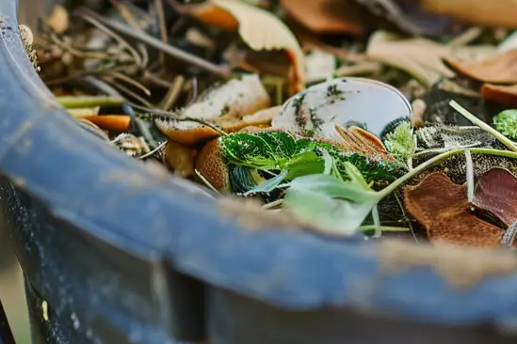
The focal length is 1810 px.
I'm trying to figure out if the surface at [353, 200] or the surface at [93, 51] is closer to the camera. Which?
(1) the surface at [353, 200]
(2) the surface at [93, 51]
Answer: (1) the surface at [353, 200]
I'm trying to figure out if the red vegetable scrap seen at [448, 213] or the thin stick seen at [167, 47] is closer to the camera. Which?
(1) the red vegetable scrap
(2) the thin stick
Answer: (1) the red vegetable scrap
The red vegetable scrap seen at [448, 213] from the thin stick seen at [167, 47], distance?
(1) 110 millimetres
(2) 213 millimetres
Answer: (1) 110 millimetres
